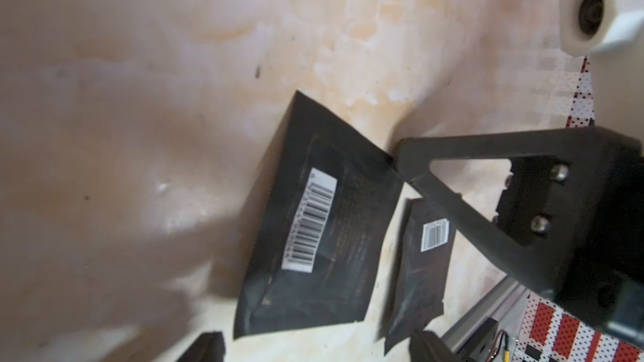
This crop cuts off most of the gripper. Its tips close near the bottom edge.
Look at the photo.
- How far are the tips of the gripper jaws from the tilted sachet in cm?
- About 4.5 centimetres.
